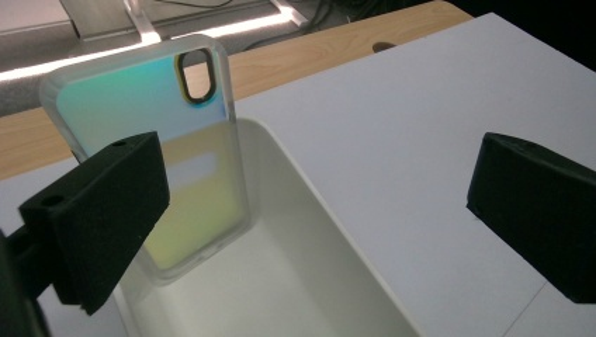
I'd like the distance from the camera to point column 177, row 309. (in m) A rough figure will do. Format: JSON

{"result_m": 0.20}

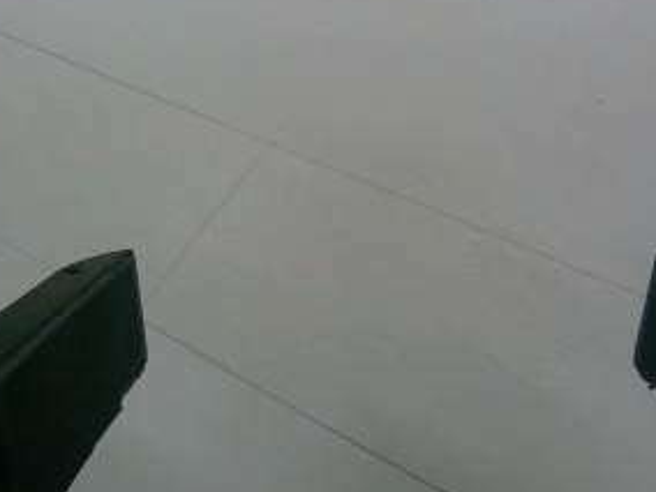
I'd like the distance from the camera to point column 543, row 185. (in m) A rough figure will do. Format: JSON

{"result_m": 0.20}

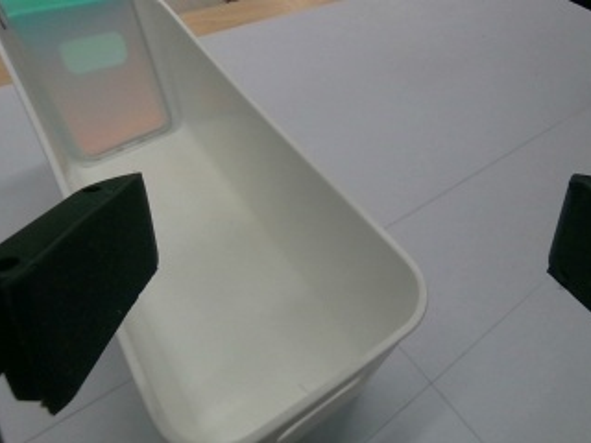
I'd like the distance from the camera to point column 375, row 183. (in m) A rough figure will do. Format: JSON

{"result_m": 0.30}

